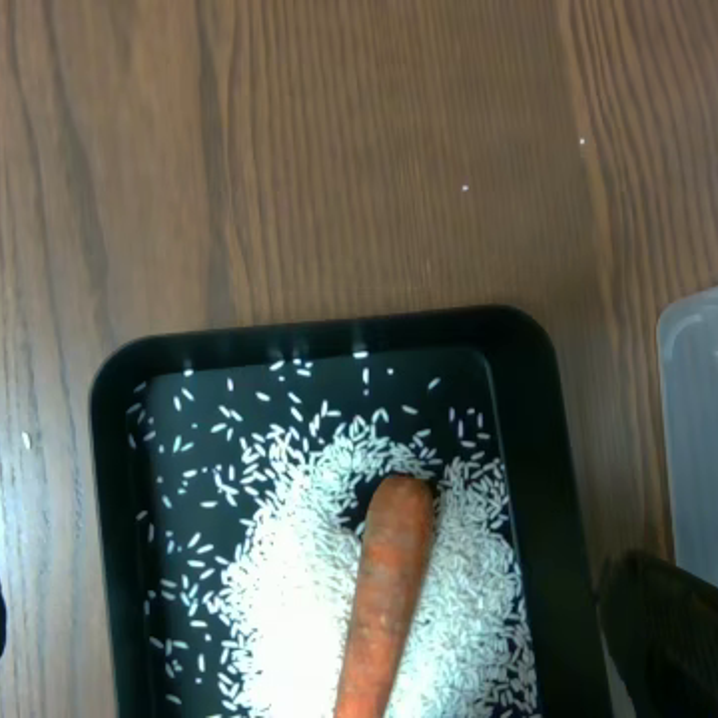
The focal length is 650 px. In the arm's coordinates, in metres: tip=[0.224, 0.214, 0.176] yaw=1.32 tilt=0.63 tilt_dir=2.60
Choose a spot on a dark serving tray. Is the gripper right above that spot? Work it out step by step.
Dark serving tray: at (481, 348)
Where the gripper would land: (205, 500)
Error right in the image ≈ 0.124 m
Error up in the image ≈ 0.069 m
Image right, in the arm's axes = (cos(yaw), sin(yaw)) = (cos(1.32), sin(1.32)) = (0.248, 0.969)
Image up, in the arm's axes = (-sin(yaw), cos(yaw)) = (-0.969, 0.248)
Move = error right · image right + error up · image up = 0.124 · (0.248, 0.969) + 0.069 · (-0.969, 0.248) = (-0.036, 0.137) m
Goal = tip + move = (0.224, 0.214) + (-0.036, 0.137) = (0.188, 0.351) m
Distance to move = √((-0.036)² + 0.137²) = 0.142 m
Lined up (within 0.02 m)? 0.142 ≥ 0.02, so no
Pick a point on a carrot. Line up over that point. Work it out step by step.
Carrot: at (401, 507)
Where the gripper would land: (205, 500)
Error right in the image ≈ 0.077 m
Error up in the image ≈ -0.002 m
Image right, in the arm's axes = (cos(yaw), sin(yaw)) = (cos(1.32), sin(1.32)) = (0.248, 0.969)
Image up, in the arm's axes = (-sin(yaw), cos(yaw)) = (-0.969, 0.248)
Move = error right · image right + error up · image up = 0.077 · (0.248, 0.969) + (-0.002) · (-0.969, 0.248) = (0.021, 0.074) m
Goal = tip + move = (0.224, 0.214) + (0.021, 0.074) = (0.245, 0.288) m
Distance to move = √(0.021² + 0.074²) = 0.077 m
Lined up before moving (within 0.02 m)? 0.077 ≥ 0.02, so no
